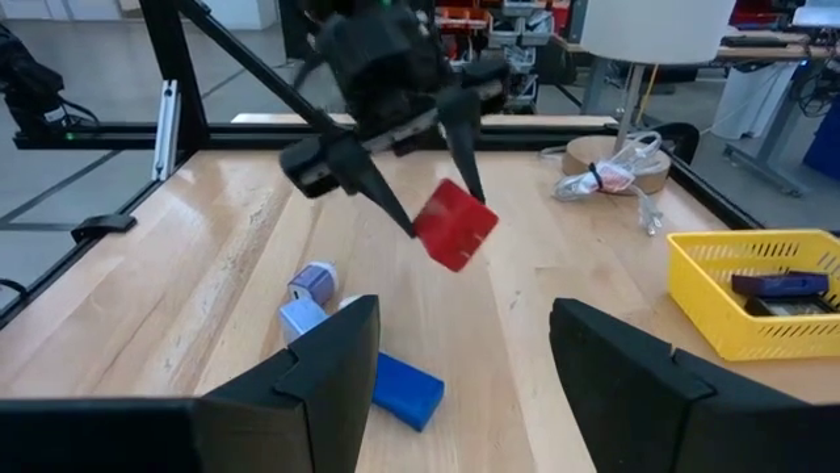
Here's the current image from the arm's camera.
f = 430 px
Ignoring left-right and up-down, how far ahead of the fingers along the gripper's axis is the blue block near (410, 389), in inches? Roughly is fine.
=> around 6 in
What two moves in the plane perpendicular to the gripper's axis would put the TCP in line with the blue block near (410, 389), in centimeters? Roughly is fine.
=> left 2 cm; down 15 cm
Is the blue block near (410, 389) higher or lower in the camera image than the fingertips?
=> lower
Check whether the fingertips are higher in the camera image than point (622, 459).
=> yes
